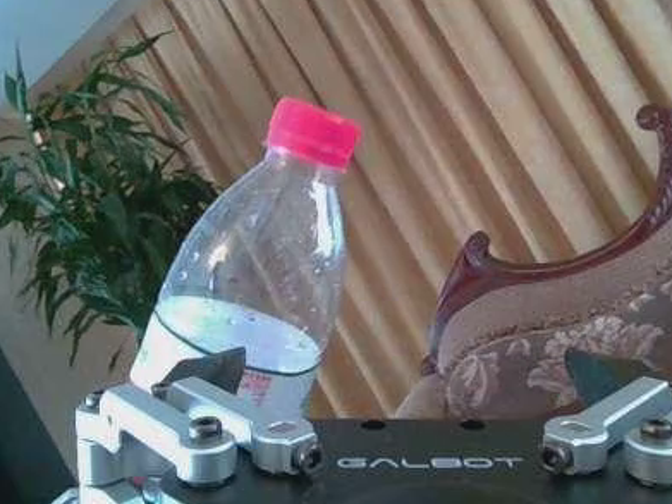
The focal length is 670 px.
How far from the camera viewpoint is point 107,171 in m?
2.224

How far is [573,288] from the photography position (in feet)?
5.597

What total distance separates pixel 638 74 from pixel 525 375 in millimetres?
1063

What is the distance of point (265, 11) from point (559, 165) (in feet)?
4.112

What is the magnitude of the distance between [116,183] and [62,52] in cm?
98.2

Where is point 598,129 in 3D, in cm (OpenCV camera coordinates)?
(85.8, -39.8, 212.4)

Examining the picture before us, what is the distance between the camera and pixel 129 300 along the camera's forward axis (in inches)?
85.78

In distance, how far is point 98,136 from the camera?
2.265 metres

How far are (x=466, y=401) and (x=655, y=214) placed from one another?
0.661m

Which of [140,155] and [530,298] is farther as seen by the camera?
[140,155]

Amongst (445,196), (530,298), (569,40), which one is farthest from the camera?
(445,196)

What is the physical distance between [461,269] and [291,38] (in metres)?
1.197

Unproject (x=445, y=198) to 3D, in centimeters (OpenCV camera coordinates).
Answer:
(40.2, -19.6, 242.5)

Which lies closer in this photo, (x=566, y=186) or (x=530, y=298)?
(x=530, y=298)

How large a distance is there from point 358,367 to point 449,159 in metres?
0.934

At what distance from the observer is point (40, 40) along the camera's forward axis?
8.282ft

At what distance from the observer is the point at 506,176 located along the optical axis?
2302 millimetres

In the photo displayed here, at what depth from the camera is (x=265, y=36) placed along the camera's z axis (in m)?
2.580

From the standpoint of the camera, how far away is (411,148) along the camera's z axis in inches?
95.91

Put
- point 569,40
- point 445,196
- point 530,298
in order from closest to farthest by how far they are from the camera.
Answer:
point 530,298 < point 569,40 < point 445,196

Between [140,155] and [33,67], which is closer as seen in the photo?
[140,155]

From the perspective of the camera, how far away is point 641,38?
1961 mm

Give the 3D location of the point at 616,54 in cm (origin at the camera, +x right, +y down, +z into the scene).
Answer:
(87.4, -61.6, 201.0)
